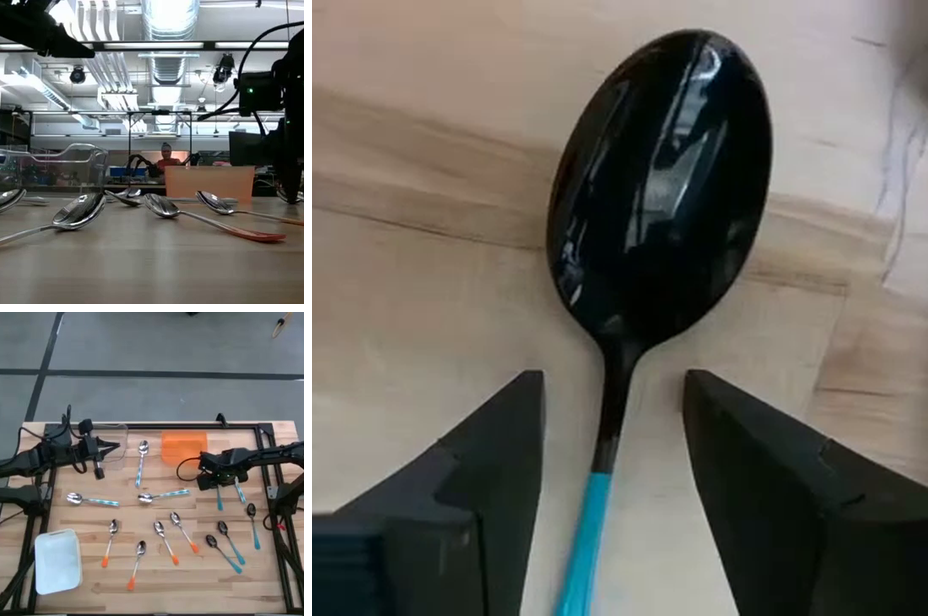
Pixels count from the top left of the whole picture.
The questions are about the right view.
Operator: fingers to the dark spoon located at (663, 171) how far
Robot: Approx. 4.8 cm.
